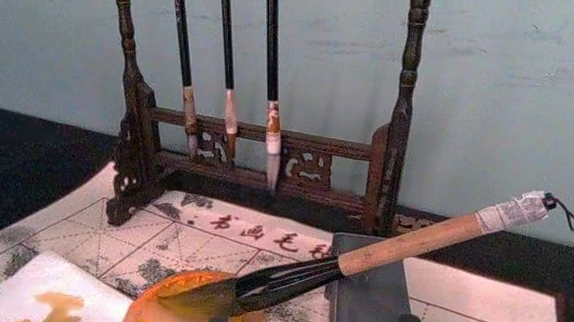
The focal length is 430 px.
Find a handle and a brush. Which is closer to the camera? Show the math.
Handle: at (526, 208), depth ≈ 20.4 cm
Brush: at (262, 289), depth ≈ 26.5 cm
Comparison: 20.4 < 26.5
Closer: handle
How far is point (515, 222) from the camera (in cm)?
20.7
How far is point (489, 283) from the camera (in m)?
0.35
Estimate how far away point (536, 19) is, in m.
0.34
